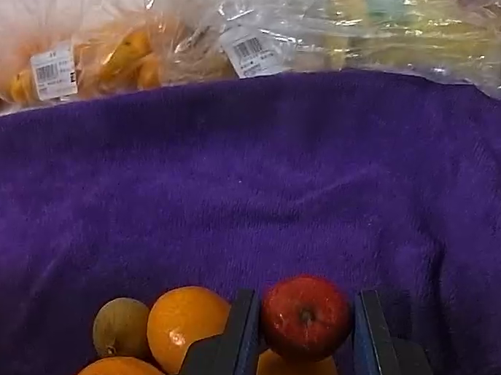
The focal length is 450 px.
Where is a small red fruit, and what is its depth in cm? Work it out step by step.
Location: (307, 317)
Opposite edges: (306, 276), (306, 360)
Size in pixels = 360 - 276 = 84 px
Physical size ≈ 2.2 cm
Depth = focal length * physical size / size in pixels = 450 * 2.2 / 84 = 11.8 cm
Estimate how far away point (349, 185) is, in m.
0.20
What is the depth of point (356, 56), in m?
0.21
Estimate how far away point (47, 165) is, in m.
0.24
